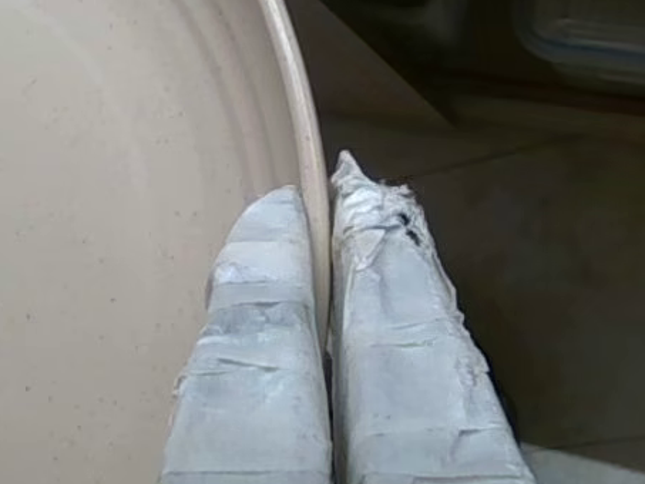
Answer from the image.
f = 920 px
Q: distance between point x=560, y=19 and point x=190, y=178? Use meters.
0.66 m

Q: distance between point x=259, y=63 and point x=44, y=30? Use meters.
0.05 m

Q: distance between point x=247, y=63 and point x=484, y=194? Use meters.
0.94 m

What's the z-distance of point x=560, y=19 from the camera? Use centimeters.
75 cm

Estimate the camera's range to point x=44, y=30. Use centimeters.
17 cm

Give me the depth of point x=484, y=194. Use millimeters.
1062 mm

